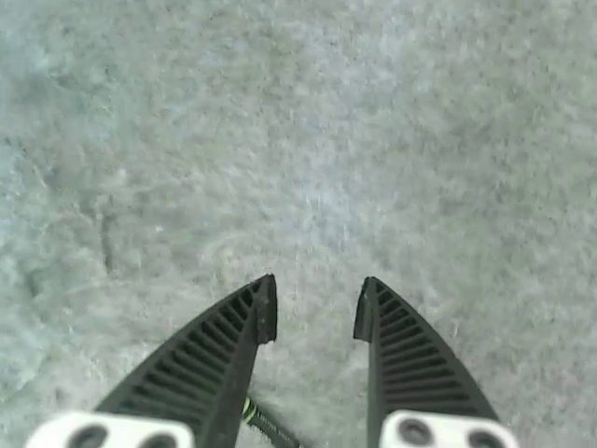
Operator: The point at (410, 108) is how far from the camera?
Robot: 22.9 centimeters
Operator: How far does the camera sit from the point at (533, 300)?
Robot: 24.4 centimeters
Operator: how far the point at (73, 119) from the point at (44, 198)
Robot: 4.4 centimeters
Operator: Camera-to-point at (26, 28) range?
Robot: 21.6 centimeters
Operator: Quick check: how far is the point at (410, 108) from the point at (17, 49)?
Robot: 20.9 centimeters
Operator: distance from camera to the point at (44, 198)?
Robot: 22.4 centimeters
Operator: Camera-to-point at (73, 119) range?
Robot: 22.1 centimeters
Operator: Let me know the depth of the point at (17, 49).
Robot: 21.7 centimeters
